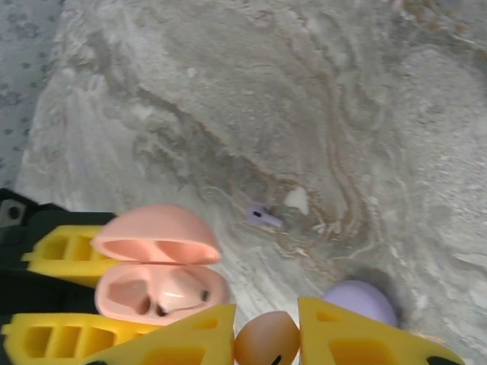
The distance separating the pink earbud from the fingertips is 0.9 centimetres.
